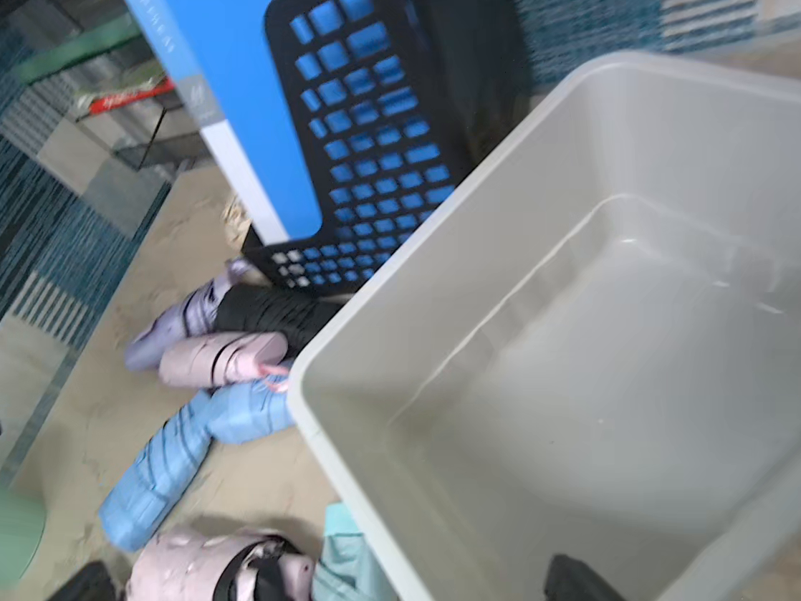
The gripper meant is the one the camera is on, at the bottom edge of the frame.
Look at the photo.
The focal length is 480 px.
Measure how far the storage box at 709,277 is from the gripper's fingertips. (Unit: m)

It measures 0.379 meters.

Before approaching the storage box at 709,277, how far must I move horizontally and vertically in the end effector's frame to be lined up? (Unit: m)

It's 0.269 meters right and 0.044 meters down.

